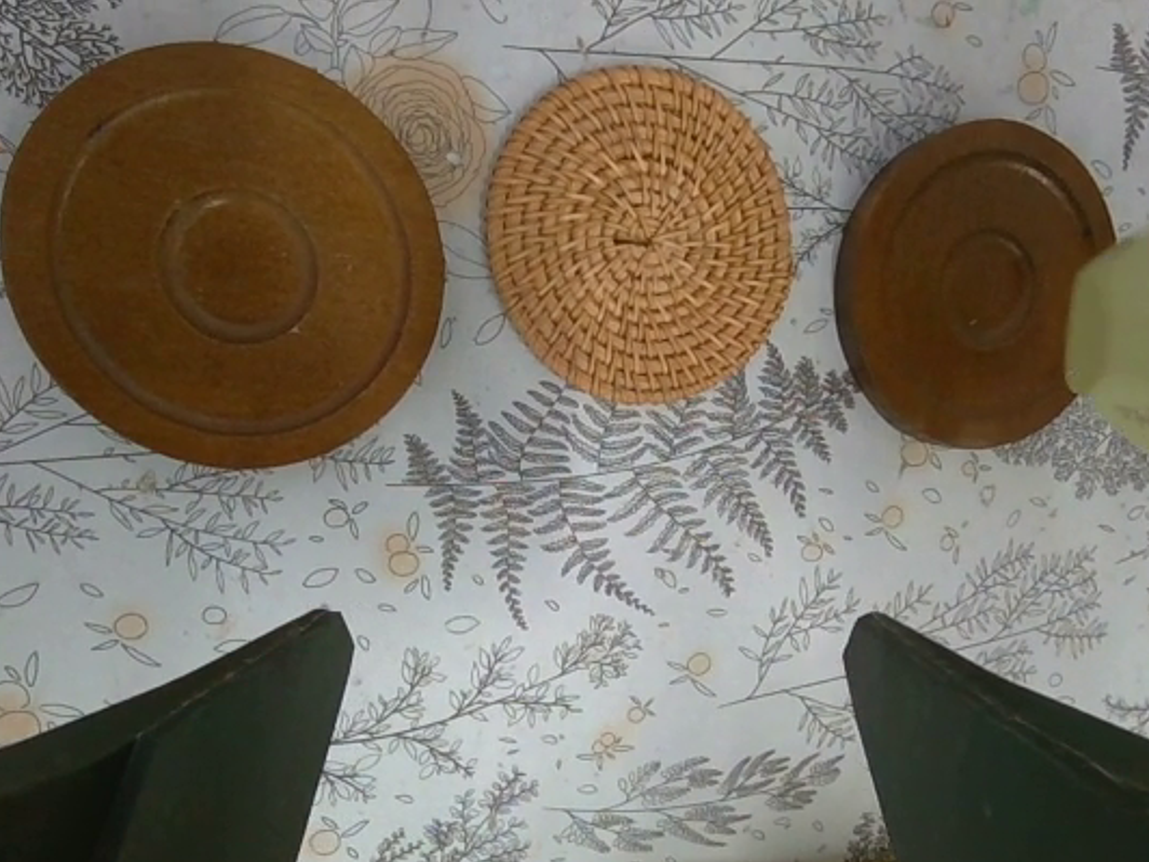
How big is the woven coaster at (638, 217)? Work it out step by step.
Real size ≈ 9.7 cm
Edge pixels: (597, 73), (678, 396)
Size in the image = √((678 − 597)² + (396 − 73)²) = 333 px
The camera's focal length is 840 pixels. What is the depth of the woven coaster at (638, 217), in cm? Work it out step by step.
Depth = focal length × real size / size in the image = 840 × 9.7 / 333 = 24.5 cm
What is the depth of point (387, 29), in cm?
23.1
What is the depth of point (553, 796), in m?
0.284
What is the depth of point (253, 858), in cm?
11.3
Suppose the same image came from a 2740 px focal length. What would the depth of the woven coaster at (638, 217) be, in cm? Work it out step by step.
Depth = focal length × real size / size in the image = 2740 × 9.7 / 333 = 79.8 cm
